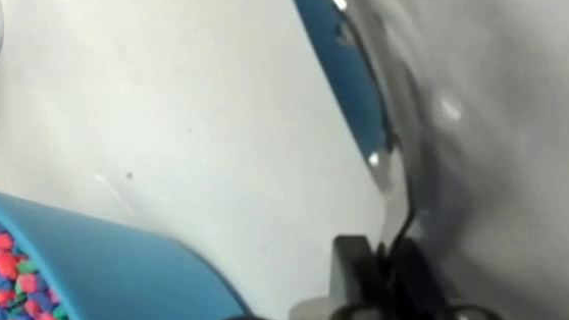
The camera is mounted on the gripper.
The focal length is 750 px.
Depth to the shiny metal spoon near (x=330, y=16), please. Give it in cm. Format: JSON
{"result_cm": 15.0}
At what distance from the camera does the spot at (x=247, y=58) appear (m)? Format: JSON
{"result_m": 0.203}
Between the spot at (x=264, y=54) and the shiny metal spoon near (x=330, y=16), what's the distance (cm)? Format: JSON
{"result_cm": 5.0}
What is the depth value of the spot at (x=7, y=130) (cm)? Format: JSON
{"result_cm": 31.5}
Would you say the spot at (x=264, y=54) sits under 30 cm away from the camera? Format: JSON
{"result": true}
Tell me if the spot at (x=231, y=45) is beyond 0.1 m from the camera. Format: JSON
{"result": true}
